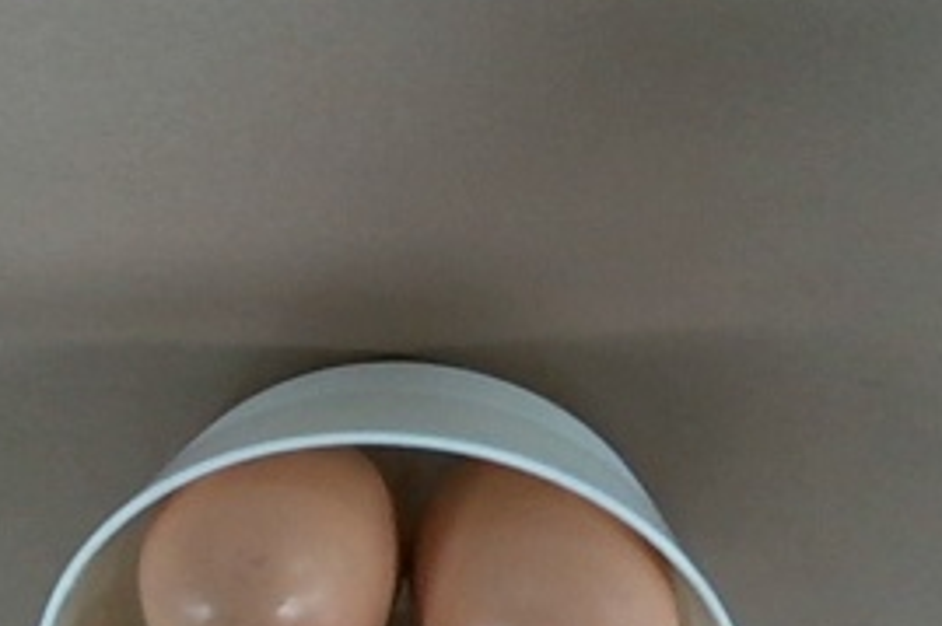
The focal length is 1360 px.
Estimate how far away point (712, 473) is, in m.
0.245
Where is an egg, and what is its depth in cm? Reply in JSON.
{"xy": [274, 557], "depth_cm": 20.5}
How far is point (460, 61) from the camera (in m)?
0.208
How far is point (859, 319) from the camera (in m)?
0.228
